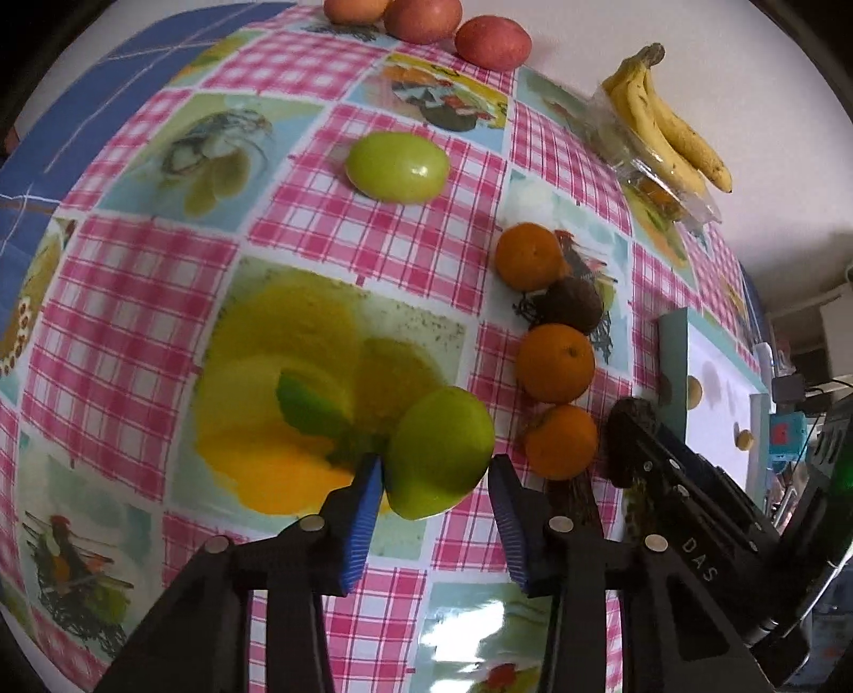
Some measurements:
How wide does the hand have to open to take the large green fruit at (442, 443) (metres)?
around 0.035 m
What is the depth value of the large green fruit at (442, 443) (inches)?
around 4.2 in
